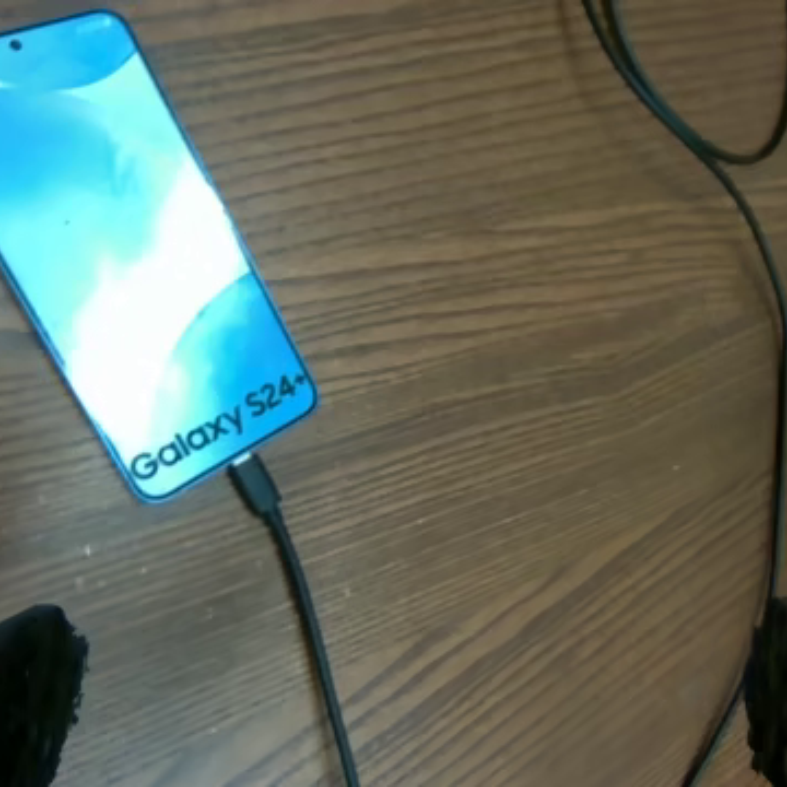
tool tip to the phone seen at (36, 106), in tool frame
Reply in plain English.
It needs 12.6 centimeters left, 5.6 centimeters up and 17.6 centimeters forward.
